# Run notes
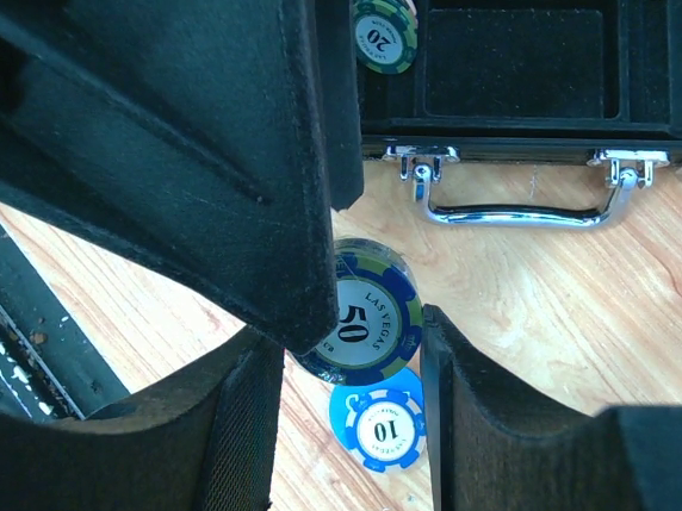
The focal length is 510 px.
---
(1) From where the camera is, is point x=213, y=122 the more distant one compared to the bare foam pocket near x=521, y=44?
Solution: no
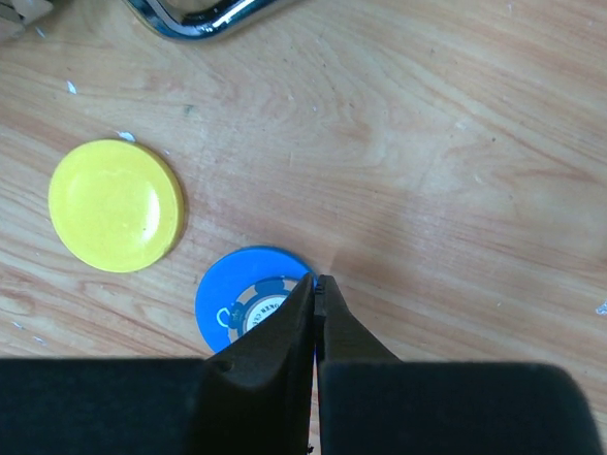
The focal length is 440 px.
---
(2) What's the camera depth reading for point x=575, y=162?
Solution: Measured from the camera, point x=575, y=162 is 0.149 m away.
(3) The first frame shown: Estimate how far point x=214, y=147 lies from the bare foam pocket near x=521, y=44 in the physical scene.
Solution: Going straight from the bare foam pocket near x=521, y=44 to point x=214, y=147 covers 0.231 m.
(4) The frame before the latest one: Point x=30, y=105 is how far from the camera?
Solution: The depth at point x=30, y=105 is 0.085 m.
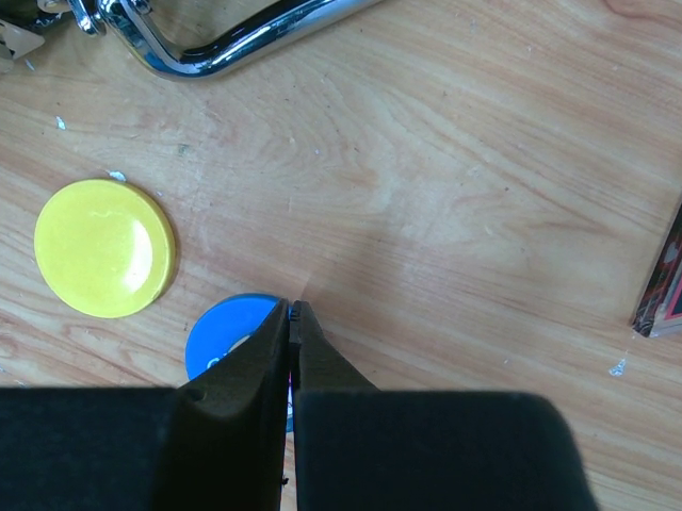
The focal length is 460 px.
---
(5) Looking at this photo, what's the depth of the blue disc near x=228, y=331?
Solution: The distance between the camera and the blue disc near x=228, y=331 comes out to 0.161 m.
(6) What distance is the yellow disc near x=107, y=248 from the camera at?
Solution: Relative to the camera, the yellow disc near x=107, y=248 sits at a depth of 0.155 m.
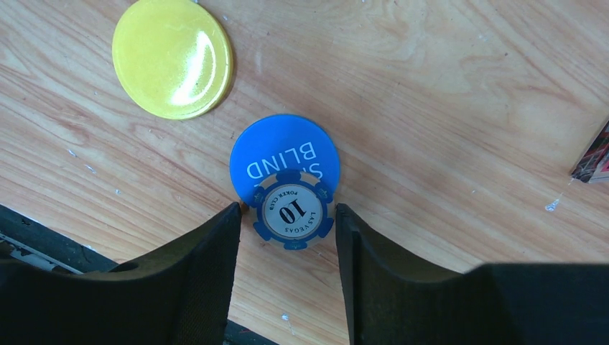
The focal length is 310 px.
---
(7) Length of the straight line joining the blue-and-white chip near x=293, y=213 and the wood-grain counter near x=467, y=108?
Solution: A string stretched from the blue-and-white chip near x=293, y=213 to the wood-grain counter near x=467, y=108 would measure 0.090 m.
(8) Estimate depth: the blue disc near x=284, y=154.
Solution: The distance between the lens and the blue disc near x=284, y=154 is 0.138 m.
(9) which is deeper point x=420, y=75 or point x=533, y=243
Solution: Checking point x=420, y=75 against point x=533, y=243, the farther from the camera turns out to be point x=533, y=243.
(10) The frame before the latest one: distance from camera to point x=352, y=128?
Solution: The depth at point x=352, y=128 is 0.151 m.
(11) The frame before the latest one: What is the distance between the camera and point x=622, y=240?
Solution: The distance from the camera to point x=622, y=240 is 0.158 m.
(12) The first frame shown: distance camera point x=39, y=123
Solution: Seen from the camera, point x=39, y=123 lies at a depth of 0.086 m.
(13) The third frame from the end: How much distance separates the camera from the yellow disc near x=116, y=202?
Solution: The camera is separated from the yellow disc near x=116, y=202 by 0.168 m.
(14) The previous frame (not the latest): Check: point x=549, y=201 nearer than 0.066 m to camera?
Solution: no
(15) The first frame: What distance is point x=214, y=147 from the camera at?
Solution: Relative to the camera, point x=214, y=147 sits at a depth of 0.088 m.
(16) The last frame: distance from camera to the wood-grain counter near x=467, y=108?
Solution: Along the camera's viewing axis, the wood-grain counter near x=467, y=108 is 0.135 m out.
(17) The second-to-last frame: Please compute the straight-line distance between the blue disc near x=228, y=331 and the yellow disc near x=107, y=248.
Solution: The real-world distance between the blue disc near x=228, y=331 and the yellow disc near x=107, y=248 is approximately 0.051 m.
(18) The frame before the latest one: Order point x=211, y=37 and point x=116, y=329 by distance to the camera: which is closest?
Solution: Between point x=211, y=37 and point x=116, y=329, the lens is nearest to point x=211, y=37.
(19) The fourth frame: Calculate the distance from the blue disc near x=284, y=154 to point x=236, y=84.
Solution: Straight-line distance, the blue disc near x=284, y=154 to point x=236, y=84: 0.037 m.
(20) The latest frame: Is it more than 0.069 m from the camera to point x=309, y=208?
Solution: yes
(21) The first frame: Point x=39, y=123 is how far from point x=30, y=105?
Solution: Between point x=30, y=105 and point x=39, y=123, the distance is 0.003 m.
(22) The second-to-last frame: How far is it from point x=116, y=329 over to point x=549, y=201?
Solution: A string stretched from point x=116, y=329 to point x=549, y=201 would measure 0.160 m.
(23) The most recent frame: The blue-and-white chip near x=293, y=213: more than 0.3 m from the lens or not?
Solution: no
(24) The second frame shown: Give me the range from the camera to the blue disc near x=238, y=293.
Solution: The blue disc near x=238, y=293 has a depth from the camera of 0.169 m.
